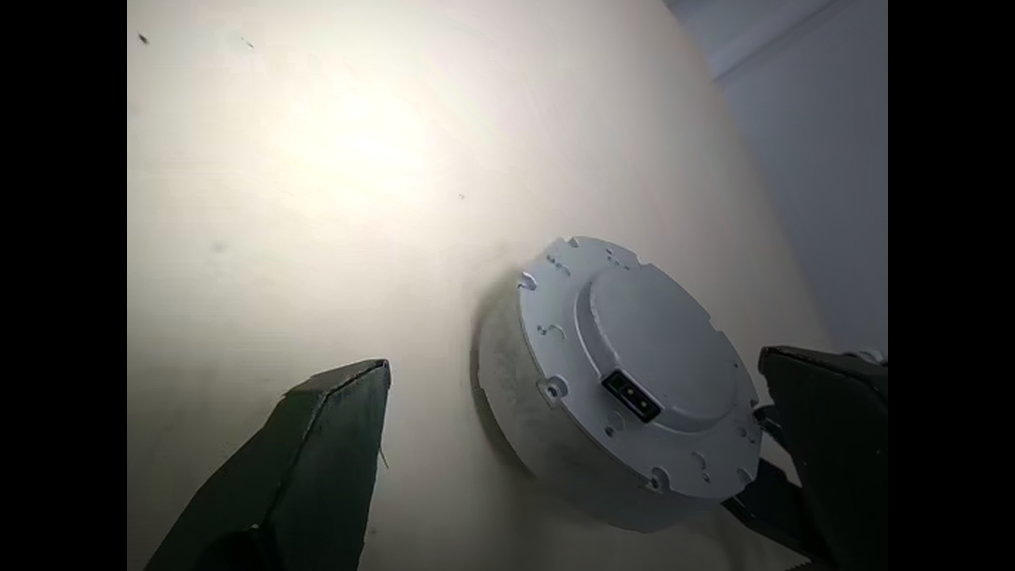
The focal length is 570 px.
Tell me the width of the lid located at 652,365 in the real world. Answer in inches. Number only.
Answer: 3.1
